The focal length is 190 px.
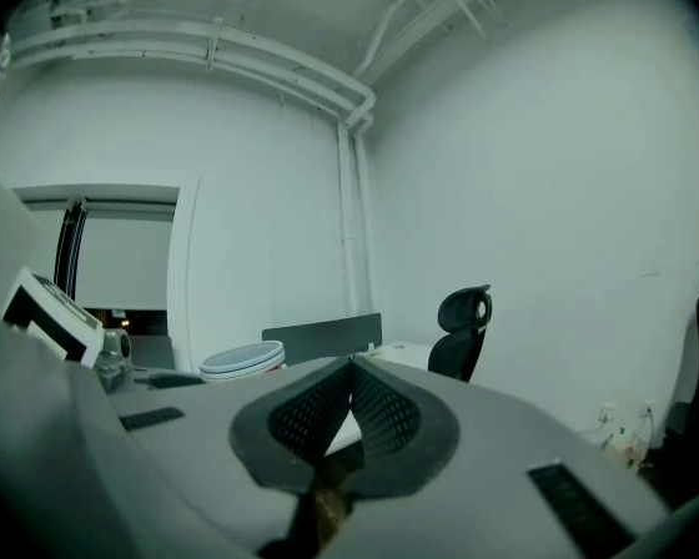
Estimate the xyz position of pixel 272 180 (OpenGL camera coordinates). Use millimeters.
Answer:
(-512, 652, -1112)

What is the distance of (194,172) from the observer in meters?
0.81

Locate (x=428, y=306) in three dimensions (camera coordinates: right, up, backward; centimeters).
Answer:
(54.1, -18.8, -123.8)

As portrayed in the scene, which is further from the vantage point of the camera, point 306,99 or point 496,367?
point 306,99

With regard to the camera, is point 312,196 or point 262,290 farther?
point 312,196

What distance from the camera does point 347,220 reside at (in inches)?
53.83

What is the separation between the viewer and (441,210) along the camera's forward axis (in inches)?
45.45

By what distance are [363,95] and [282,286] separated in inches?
66.03

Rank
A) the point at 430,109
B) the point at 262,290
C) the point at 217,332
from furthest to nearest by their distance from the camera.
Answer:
the point at 430,109 > the point at 262,290 > the point at 217,332

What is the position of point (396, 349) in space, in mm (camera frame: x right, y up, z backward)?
(315, -481, -1232)

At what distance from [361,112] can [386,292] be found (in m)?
1.59

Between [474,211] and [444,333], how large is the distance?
0.80 m

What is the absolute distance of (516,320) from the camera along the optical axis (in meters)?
0.84

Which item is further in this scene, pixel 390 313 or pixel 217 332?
pixel 390 313

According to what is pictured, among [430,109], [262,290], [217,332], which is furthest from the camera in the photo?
[430,109]

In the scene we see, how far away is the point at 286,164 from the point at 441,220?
3.774 ft

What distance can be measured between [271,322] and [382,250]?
1001mm

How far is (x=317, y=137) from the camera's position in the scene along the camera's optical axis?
136.4 cm

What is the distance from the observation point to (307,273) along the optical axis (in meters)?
1.20

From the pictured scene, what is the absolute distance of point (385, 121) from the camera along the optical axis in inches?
58.46

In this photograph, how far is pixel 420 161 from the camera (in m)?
1.25

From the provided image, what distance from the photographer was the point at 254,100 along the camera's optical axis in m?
1.04

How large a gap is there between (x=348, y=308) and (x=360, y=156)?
1.38 meters
